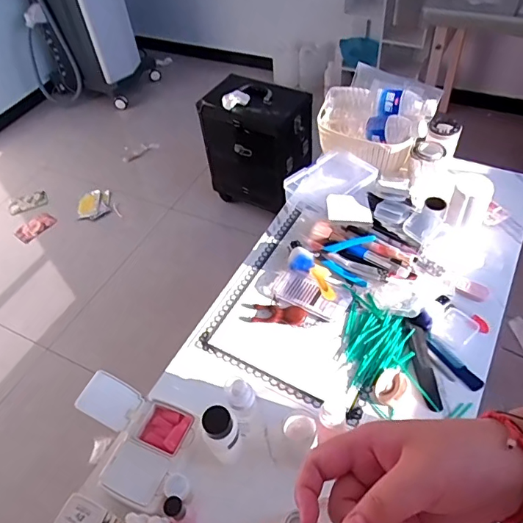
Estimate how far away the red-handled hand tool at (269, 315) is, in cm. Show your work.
Edge pixels: (240, 317), (304, 321)
Physical span across the view: about 11.0 cm
Span in pixels = sqrt((304 - 240)^2 + (321 - 317)^2) = 64 px
Focal length: about 470 px
Distance = focal length * physical span / span in pixels = 470 * 11.0 / 64 = 80.8 cm
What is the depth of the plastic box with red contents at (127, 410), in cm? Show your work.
Edge pixels: (84, 388), (185, 438)
Physical span across the view: about 16.2 cm
Span in pixels = sqrt((185 - 84)^2 + (438 - 388)^2) = 113 px
Distance = focal length * physical span / span in pixels = 470 * 16.2 / 113 = 67.4 cm
